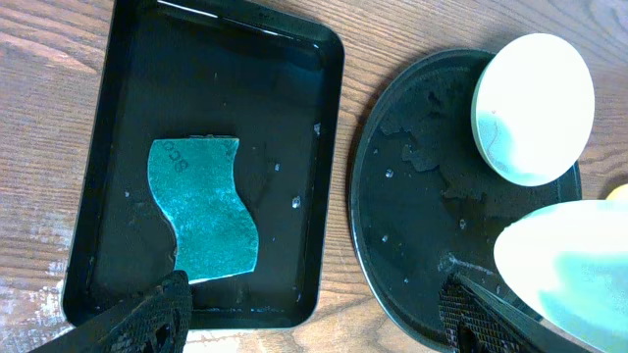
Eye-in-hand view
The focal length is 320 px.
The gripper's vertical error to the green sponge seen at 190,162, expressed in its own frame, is 3.7 cm down.
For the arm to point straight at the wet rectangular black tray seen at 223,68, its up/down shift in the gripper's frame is 3.4 cm up.
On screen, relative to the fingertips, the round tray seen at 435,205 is higher.
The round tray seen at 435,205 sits 30.5 cm from the gripper's fingertips.
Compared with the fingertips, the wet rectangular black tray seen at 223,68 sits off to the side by 8.6 cm left.
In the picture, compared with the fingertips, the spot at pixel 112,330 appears lower.
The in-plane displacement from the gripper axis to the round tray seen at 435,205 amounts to 13.6 cm right and 11.9 cm down.
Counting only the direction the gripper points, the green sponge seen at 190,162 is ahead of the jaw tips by 18.1 cm.
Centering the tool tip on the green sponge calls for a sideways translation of 10.9 cm left.
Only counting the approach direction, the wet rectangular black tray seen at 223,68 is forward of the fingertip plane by 23.4 cm.
